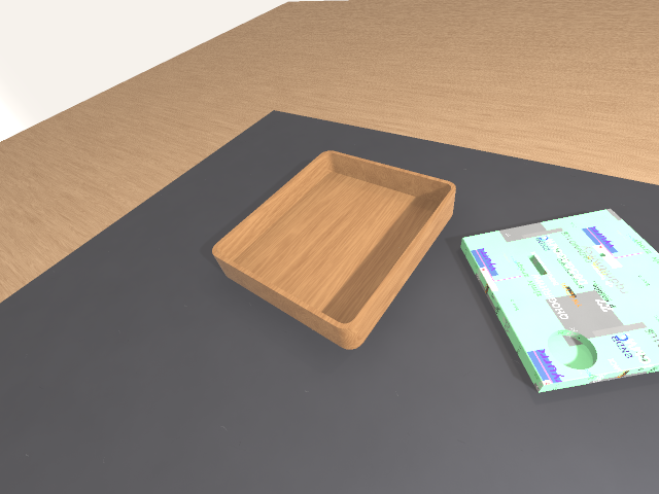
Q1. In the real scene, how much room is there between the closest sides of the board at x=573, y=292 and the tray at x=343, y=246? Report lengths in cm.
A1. roughly 3 cm

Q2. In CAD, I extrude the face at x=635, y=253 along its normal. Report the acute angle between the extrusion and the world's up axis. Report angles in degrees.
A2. roughly 0 deg

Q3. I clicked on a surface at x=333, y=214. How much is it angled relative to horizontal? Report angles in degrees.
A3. roughly 0 deg

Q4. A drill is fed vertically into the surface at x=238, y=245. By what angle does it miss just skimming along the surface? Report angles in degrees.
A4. roughly 0 deg

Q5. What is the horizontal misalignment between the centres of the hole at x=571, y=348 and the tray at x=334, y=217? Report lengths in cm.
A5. roughly 23 cm

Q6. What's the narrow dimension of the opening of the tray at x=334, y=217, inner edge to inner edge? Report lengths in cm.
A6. roughly 17 cm

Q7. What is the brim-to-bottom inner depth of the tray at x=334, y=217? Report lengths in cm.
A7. roughly 3 cm

